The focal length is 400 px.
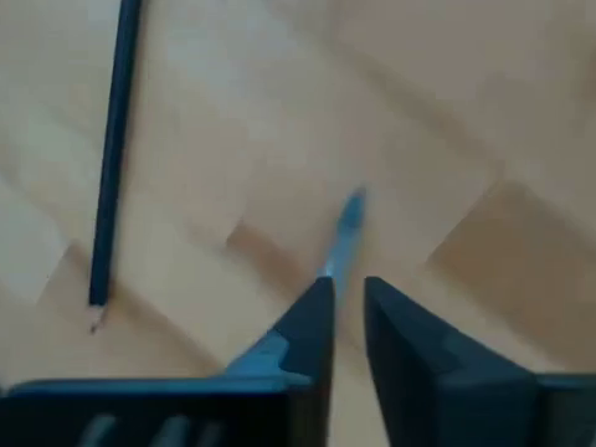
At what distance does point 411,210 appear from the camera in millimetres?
139

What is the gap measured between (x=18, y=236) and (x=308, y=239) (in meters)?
0.134

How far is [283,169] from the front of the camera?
14.9 centimetres

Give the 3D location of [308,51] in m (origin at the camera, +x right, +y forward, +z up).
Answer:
(0.004, 0.139, 0.060)

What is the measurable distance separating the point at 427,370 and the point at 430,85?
0.332 ft

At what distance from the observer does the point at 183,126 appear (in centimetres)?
15.6

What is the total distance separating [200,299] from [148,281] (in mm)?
24

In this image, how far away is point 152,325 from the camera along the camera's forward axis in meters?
0.174

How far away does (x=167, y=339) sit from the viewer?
0.570 ft

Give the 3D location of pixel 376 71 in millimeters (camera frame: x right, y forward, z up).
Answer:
(27, 135, 51)

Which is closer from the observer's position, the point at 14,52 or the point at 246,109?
the point at 246,109

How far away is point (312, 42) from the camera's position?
0.454 ft

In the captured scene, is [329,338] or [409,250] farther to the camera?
[409,250]

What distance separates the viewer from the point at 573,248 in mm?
128

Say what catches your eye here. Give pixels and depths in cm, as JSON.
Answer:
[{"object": "grey-blue stick", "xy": [344, 226], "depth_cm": 14.6}, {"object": "dark pencil", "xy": [114, 149], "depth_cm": 16.2}]

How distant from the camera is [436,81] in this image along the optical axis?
13.0cm

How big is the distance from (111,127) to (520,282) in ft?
0.533
